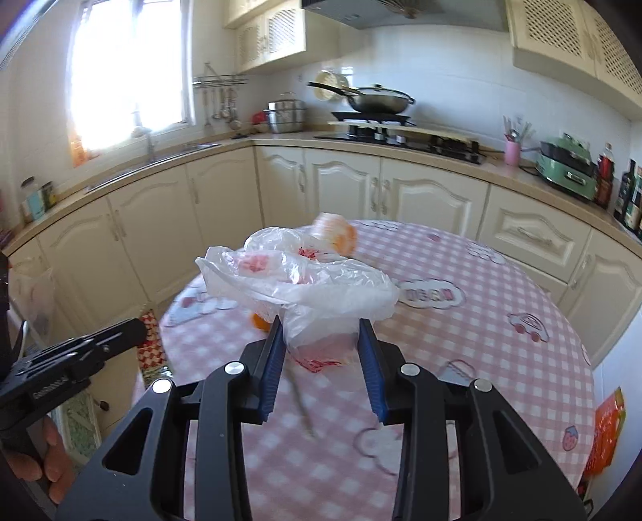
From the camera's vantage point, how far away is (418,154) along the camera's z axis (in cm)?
73.9

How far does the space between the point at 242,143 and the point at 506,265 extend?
1338 mm

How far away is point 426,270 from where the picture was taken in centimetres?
33.8

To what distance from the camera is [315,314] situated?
11.3 cm

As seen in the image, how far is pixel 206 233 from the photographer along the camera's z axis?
1.279m

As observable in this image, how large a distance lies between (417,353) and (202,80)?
6.607ft

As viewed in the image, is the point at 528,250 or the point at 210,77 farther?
the point at 210,77

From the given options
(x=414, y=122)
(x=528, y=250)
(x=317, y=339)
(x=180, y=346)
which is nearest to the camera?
(x=317, y=339)

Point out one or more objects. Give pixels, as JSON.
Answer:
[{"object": "crumpled clear plastic bag", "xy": [305, 281]}]

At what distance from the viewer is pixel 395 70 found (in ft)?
3.495

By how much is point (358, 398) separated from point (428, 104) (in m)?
1.410

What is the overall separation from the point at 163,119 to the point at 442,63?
1861 millimetres

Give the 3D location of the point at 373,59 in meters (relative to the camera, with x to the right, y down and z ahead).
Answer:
(0.321, -1.215, 1.099)

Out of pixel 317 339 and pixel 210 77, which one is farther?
pixel 210 77

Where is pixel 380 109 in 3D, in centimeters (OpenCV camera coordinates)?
(27.9, -70.4, 97.2)

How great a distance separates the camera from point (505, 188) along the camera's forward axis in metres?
0.588

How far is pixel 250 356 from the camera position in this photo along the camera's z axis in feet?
0.294

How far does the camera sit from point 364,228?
44.7 centimetres
